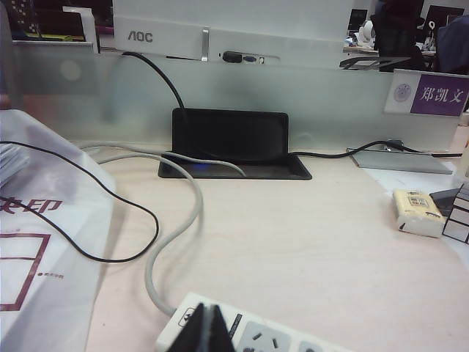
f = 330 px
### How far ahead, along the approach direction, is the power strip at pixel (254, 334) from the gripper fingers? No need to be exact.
10 centimeters more.

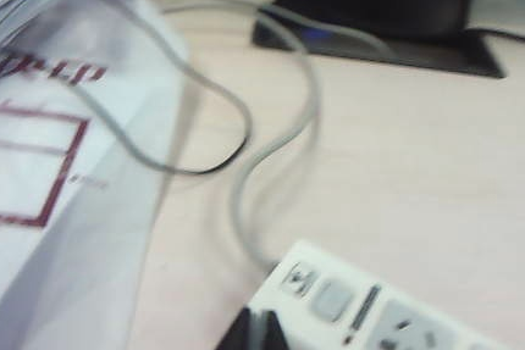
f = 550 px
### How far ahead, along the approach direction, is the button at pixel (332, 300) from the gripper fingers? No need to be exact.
12 centimeters more.

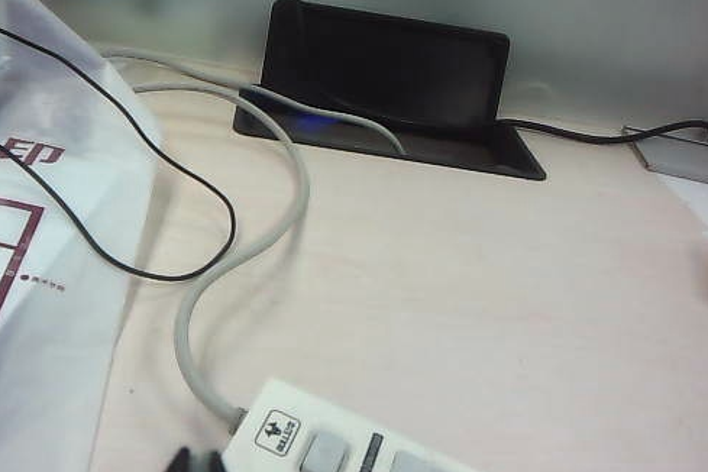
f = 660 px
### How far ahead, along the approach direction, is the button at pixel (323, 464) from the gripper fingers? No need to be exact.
9 centimeters more.

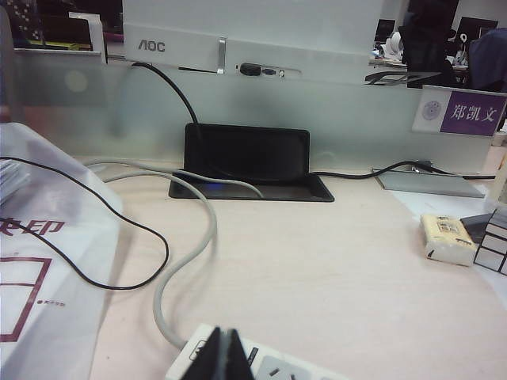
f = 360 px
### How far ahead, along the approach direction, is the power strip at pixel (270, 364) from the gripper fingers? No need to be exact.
10 centimeters more.

